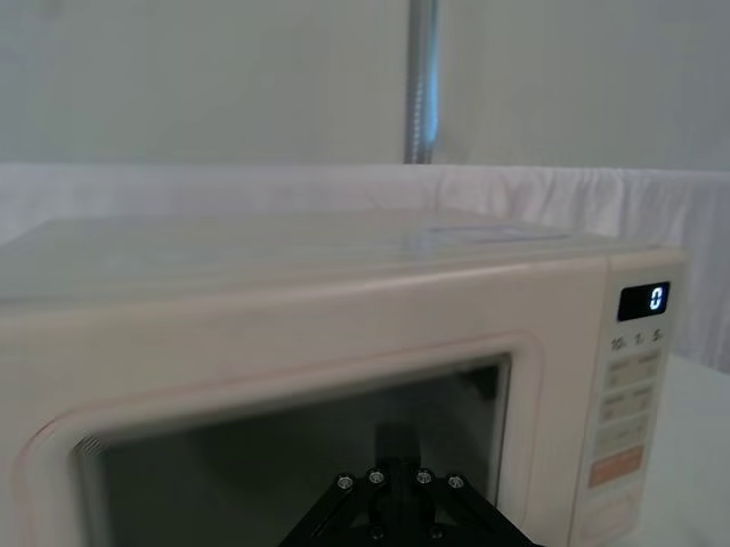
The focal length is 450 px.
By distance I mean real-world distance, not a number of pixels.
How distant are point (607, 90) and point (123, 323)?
1106 mm

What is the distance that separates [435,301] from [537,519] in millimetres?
202

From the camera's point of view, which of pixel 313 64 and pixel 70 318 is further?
pixel 313 64

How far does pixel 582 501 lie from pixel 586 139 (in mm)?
876

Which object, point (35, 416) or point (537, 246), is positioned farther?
point (537, 246)

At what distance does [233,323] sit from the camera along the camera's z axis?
0.188m

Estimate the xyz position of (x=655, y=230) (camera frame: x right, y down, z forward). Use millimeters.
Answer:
(511, -78, 798)

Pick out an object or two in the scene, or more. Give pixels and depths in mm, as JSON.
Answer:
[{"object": "metal pole", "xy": [422, 79], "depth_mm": 831}]

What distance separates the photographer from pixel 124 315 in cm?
17.2

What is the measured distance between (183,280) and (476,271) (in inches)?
5.78

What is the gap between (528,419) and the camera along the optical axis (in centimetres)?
28.8

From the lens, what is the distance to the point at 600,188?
28.87 inches

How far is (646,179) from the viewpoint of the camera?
770 mm

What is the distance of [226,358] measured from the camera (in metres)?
0.190

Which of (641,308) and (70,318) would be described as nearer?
(70,318)

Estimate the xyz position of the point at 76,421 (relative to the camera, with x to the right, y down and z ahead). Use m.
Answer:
(-0.111, 0.056, 0.171)

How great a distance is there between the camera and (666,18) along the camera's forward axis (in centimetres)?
98.9

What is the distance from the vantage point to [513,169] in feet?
2.174
